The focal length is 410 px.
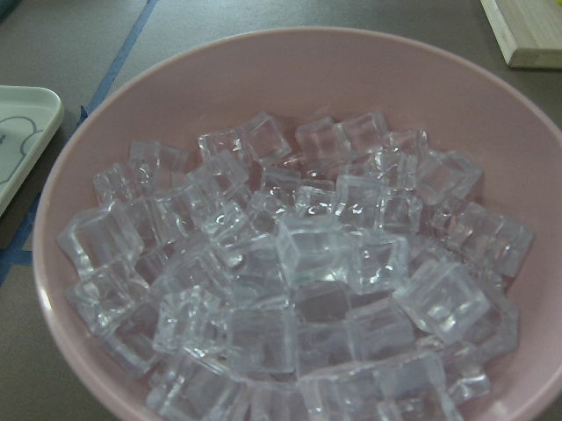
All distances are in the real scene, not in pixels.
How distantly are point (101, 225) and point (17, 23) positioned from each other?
0.38m

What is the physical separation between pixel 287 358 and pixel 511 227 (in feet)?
0.36

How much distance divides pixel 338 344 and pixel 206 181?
9.8 cm

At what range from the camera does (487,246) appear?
0.18 m

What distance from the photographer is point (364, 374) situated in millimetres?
138

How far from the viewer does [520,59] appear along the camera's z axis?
13.49 inches

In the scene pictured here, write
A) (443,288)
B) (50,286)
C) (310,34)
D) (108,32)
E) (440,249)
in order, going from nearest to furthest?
(50,286)
(443,288)
(440,249)
(310,34)
(108,32)

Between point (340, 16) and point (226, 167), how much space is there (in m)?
0.28

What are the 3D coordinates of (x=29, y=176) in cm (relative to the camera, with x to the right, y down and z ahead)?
(-17.8, -2.6, 28.8)

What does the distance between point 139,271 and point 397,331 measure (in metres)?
0.10

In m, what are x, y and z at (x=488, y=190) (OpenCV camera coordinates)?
(0.100, -0.011, 0.198)

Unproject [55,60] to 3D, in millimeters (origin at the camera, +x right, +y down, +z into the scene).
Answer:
(-206, -140, 372)

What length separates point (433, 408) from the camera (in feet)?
0.44

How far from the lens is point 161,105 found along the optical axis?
0.672ft

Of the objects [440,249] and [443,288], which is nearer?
[443,288]

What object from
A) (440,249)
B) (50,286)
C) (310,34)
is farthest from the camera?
(310,34)

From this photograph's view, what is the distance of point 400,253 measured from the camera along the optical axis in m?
0.17

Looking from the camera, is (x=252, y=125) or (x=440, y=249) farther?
(x=252, y=125)

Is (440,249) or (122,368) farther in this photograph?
(440,249)

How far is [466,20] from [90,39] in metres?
0.36

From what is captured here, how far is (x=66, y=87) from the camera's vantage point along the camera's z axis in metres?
0.35

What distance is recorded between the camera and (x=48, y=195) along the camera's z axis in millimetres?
153

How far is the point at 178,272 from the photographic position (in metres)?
0.16
